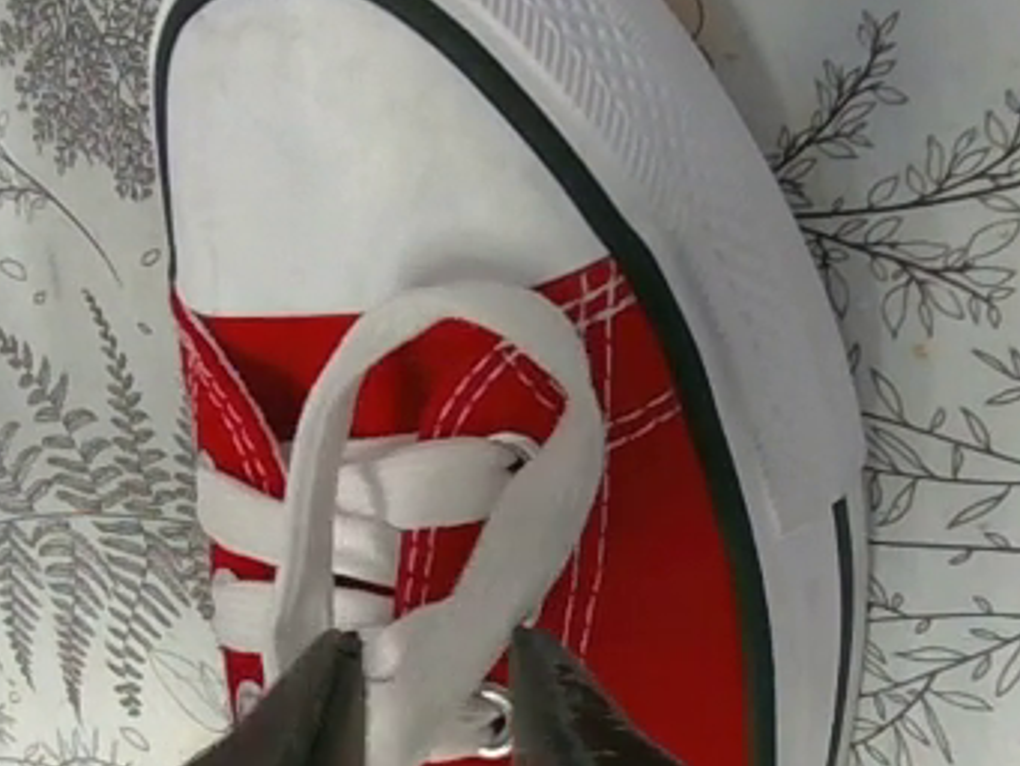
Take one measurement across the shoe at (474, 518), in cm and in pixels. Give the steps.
True size ≈ 8.3 cm
Edge pixels: (215, 548), (859, 474)
Size in the image = √((859 − 215)² + (548 − 474)²) = 648 px
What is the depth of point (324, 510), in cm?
15.2
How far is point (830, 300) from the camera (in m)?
0.165
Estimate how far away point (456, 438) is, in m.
0.153
